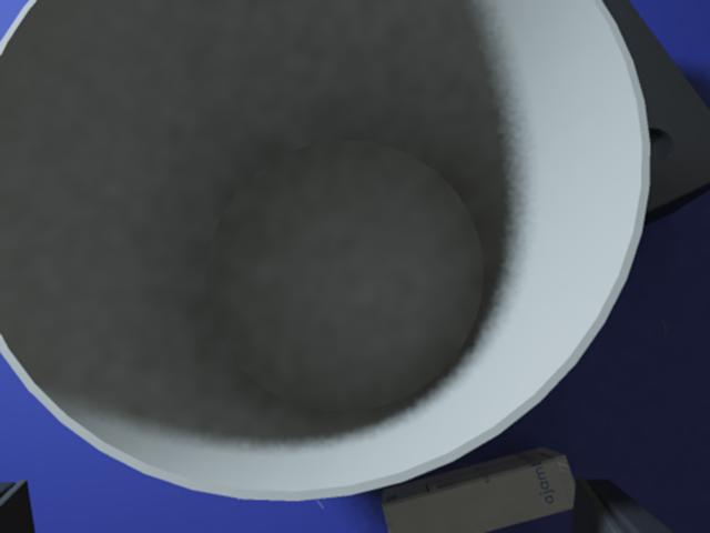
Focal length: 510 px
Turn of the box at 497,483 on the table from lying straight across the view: 15 deg
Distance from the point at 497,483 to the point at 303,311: 3.7 in
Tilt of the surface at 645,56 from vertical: 90 deg
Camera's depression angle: 76 deg
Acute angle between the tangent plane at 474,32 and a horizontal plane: 87 deg
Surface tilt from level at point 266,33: 86 deg
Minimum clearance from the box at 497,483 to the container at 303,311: 1.0 in
